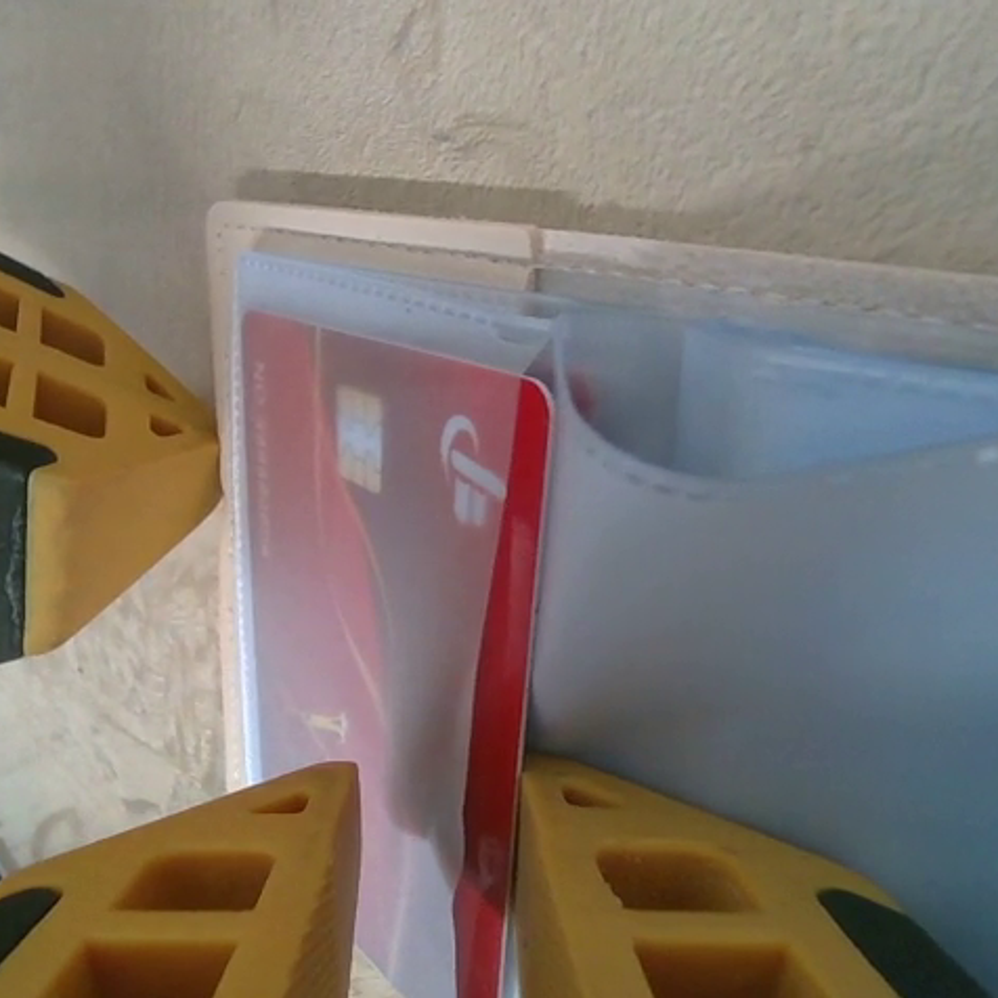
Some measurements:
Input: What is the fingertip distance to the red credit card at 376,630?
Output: 2.0 cm
